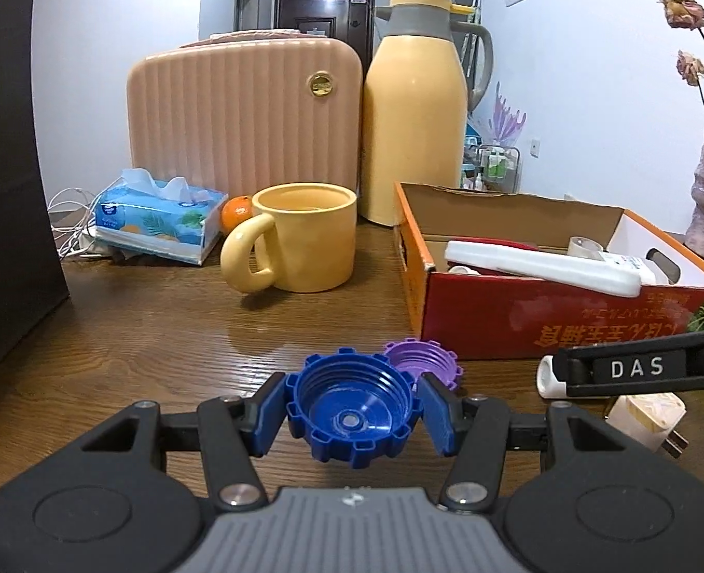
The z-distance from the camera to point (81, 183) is 253 cm.
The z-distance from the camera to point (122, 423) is 8 cm.
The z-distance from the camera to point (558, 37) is 133 cm.
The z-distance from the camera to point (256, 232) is 30 cm.
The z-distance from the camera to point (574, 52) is 124 cm.
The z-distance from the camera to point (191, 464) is 18 cm.
